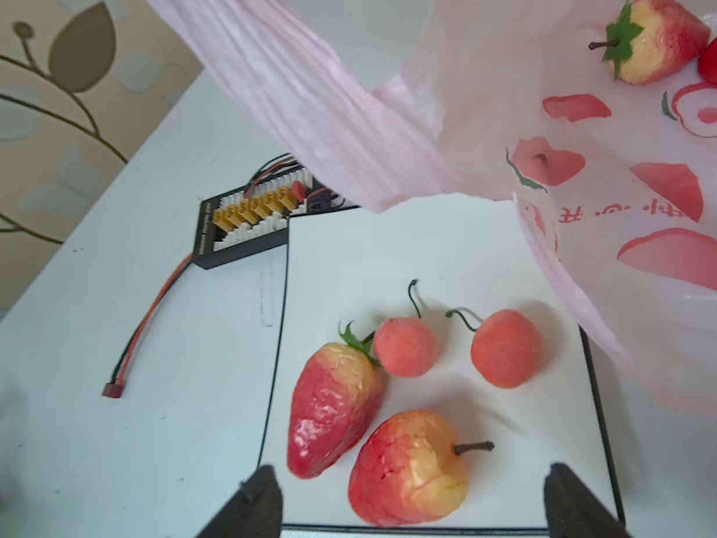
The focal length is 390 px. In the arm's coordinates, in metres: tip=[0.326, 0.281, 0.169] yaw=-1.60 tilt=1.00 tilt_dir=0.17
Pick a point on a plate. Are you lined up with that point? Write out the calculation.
Plate: pixel (384, 251)
Spot straight below the gripper: (489, 490)
Offset right in the picture ≈ -0.066 m
Offset up in the picture ≈ 0.156 m
Picture right, in the arm's axes = (cos(yaw), sin(yaw)) = (cos(-1.60), sin(-1.60)) = (-0.029, -1.000)
Picture up, in the arm's axes = (-sin(yaw), cos(yaw)) = (1.000, -0.029)
Move = offset right × picture right + offset up × picture up = -0.066 × (-0.029, -1.000) + 0.156 × (1.000, -0.029) = (0.158, 0.061) m
Target = tip + move = (0.326, 0.281) + (0.158, 0.061) = (0.484, 0.342) m
Length of the move = √(0.158² + 0.061²) = 0.169 m
Lined up (within 0.02 m)? 0.169 ≥ 0.02, so no
